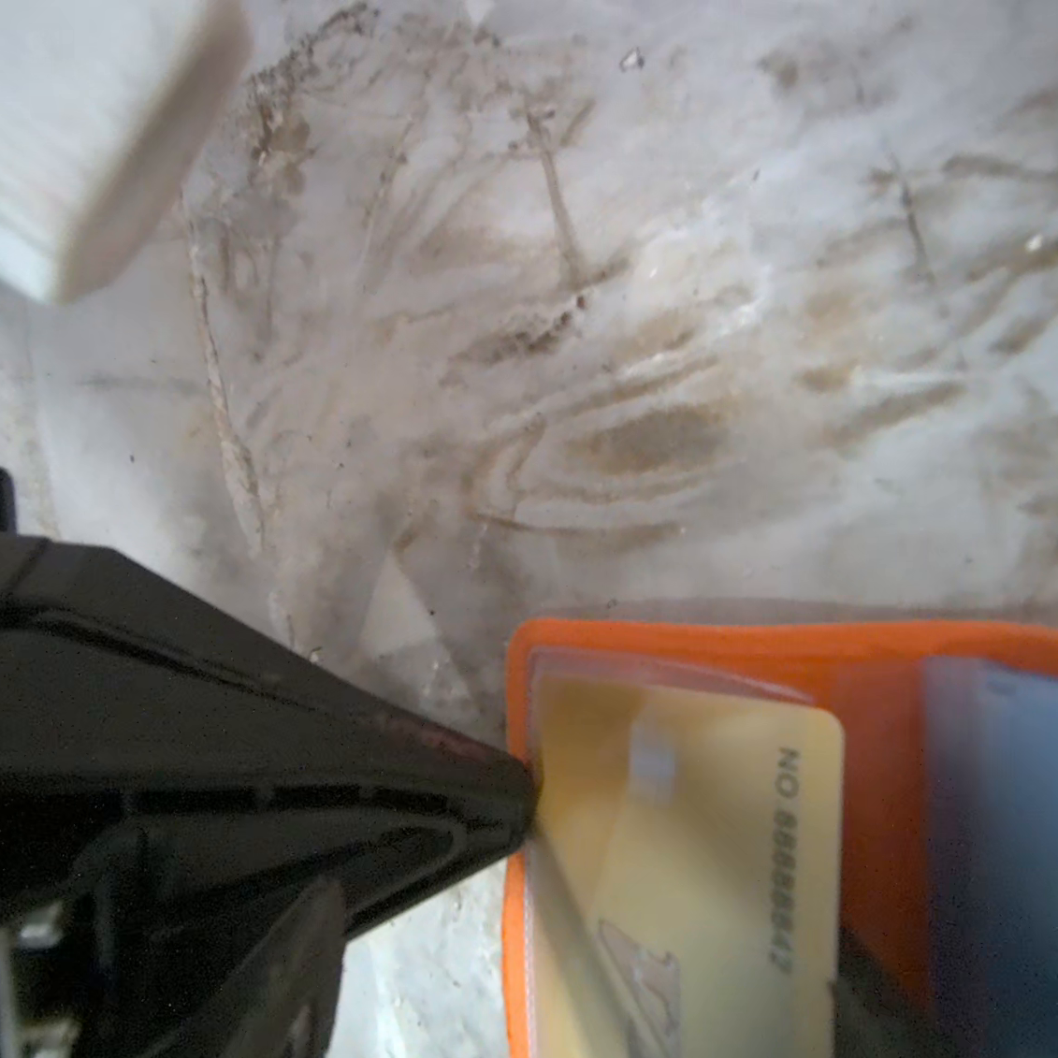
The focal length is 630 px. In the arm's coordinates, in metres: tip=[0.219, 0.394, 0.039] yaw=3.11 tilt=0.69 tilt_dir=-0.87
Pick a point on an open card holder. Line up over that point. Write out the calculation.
Open card holder: at (879, 826)
Where the gripper would land: (572, 894)
Gap right in the picture ≈ 0.045 m
Gap up in the picture ≈ 0.015 m
Picture right, in the arm's axes = (cos(yaw), sin(yaw)) = (cos(3.11), sin(3.11)) = (-1.000, 0.032)
Picture up, in the arm's axes = (-sin(yaw), cos(yaw)) = (-0.032, -1.000)
Move = gap right × picture right + gap up × picture up = 0.045 × (-1.000, 0.032) + 0.015 × (-0.032, -1.000) = (-0.045, -0.014) m
Target = tip + move = (0.219, 0.394) + (-0.045, -0.014) = (0.174, 0.380) m
Distance to move = √((-0.045)² + (-0.014)²) = 0.047 m
Lined up before the move (within 0.02 m)? 0.047 ≥ 0.02, so no
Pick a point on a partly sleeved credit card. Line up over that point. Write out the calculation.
Partly sleeved credit card: at (700, 854)
Where the gripper would land: (572, 894)
Gap right in the picture ≈ 0.023 m
Gap up in the picture ≈ 0.013 m
Picture right, in the arm's axes = (cos(yaw), sin(yaw)) = (cos(3.11), sin(3.11)) = (-1.000, 0.032)
Picture up, in the arm's axes = (-sin(yaw), cos(yaw)) = (-0.032, -1.000)
Move = gap right × picture right + gap up × picture up = 0.023 × (-1.000, 0.032) + 0.013 × (-0.032, -1.000) = (-0.023, -0.012) m
Target = tip + move = (0.219, 0.394) + (-0.023, -0.012) = (0.196, 0.382) m
Distance to move = √((-0.023)² + (-0.012)²) = 0.026 m
Lined up before the move (within 0.02 m)? 0.026 ≥ 0.02, so no
